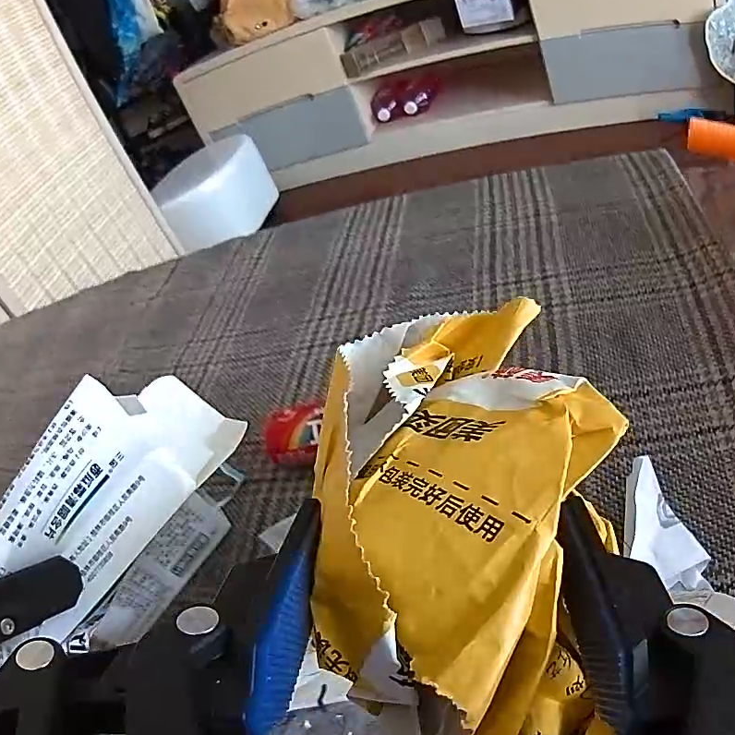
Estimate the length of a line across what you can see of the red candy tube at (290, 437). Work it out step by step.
Actual size: about 3.1 cm
Edges: (288, 463), (294, 404)
Apparent size = sqrt((294 - 288)^2 + (463 - 404)^2) = 59 px
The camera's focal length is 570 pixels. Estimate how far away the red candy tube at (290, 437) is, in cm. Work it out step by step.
Distance from the camera = focal length * actual size / apparent size = 570 * 3.1 / 59 = 29.9 cm
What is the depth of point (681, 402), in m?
0.26
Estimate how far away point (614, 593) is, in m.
0.09
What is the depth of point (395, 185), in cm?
143.5
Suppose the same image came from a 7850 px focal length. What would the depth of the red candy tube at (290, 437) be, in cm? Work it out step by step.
Distance from the camera = focal length * actual size / apparent size = 7850 * 3.1 / 59 = 412.5 cm
